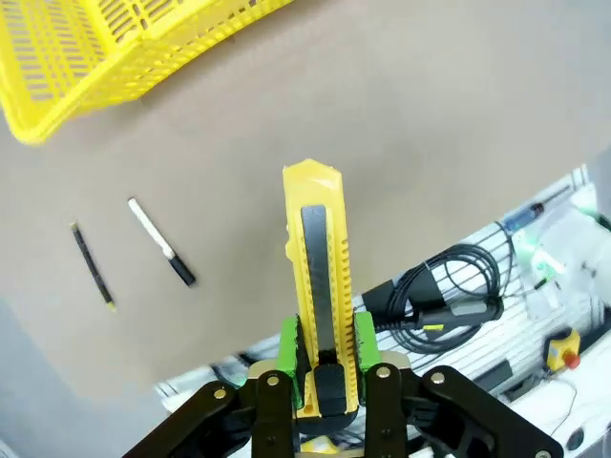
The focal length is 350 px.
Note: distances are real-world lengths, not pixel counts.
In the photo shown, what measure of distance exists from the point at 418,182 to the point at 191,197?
0.28 m

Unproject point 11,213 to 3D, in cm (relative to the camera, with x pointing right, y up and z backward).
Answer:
(-47.8, 3.1, -41.9)

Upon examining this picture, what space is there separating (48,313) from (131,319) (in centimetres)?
18.3

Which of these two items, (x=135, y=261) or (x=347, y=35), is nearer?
(x=347, y=35)

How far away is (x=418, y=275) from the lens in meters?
0.57

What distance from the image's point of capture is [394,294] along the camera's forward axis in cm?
58.8

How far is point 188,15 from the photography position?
0.19 meters

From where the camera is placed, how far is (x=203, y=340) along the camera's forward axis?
1.553 ft

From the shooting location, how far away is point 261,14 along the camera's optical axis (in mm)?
317

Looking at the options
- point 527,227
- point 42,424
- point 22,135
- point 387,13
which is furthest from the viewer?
point 42,424

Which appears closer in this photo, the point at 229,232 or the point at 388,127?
the point at 388,127

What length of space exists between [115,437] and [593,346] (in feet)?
8.45

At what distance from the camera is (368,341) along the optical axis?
124 millimetres

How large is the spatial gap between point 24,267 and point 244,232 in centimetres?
40.7

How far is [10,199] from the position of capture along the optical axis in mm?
412

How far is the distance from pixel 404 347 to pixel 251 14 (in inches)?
24.31

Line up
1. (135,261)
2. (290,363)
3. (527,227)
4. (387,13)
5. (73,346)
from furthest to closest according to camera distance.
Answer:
(527,227) → (73,346) → (135,261) → (387,13) → (290,363)

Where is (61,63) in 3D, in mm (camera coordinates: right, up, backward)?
(-247, 172, -259)

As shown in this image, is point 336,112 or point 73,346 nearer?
point 336,112

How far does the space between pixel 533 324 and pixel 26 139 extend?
2.940ft

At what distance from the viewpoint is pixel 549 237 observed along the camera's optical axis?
54.1 centimetres

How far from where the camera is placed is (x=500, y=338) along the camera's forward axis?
645mm

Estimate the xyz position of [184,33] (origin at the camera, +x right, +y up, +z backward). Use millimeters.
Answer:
(-99, 164, -241)
